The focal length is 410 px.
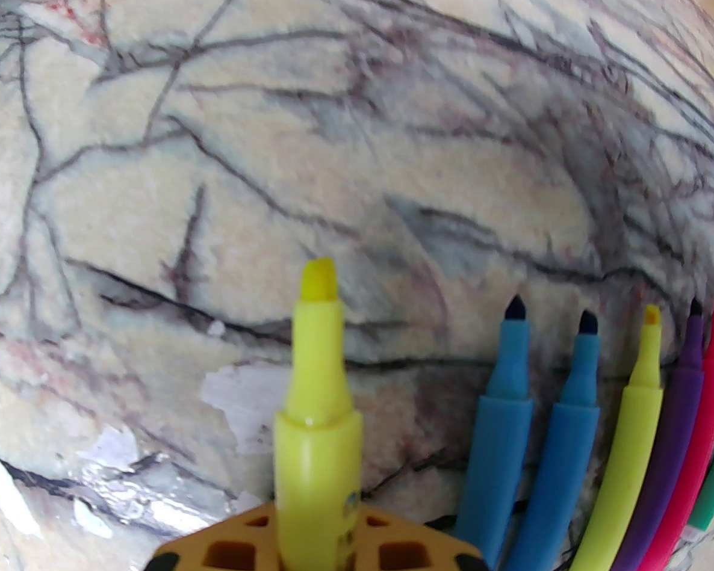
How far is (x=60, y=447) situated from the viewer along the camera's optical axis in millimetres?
89

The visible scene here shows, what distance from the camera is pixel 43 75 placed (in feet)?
0.34

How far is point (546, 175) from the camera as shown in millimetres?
111

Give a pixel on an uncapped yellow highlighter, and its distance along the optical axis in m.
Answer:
(315, 396), 0.065 m

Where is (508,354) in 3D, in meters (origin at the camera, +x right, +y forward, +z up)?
(0.038, 0.094, -0.017)

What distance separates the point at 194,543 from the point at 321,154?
0.10 m

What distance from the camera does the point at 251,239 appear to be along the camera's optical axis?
101 millimetres

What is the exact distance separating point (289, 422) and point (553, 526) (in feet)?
0.27

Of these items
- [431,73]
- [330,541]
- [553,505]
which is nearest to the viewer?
[330,541]

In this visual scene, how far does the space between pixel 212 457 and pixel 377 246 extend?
7.0cm

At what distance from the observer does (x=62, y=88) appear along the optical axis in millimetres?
102

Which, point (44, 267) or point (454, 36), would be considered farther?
point (454, 36)

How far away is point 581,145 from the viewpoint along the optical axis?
0.375ft

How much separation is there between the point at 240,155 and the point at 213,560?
0.10m

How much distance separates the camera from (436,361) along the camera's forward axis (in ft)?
0.33

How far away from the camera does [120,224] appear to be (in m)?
0.10

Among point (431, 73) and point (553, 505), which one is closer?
point (553, 505)

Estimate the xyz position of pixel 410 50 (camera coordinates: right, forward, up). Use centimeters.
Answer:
(1.9, 11.3, 7.5)
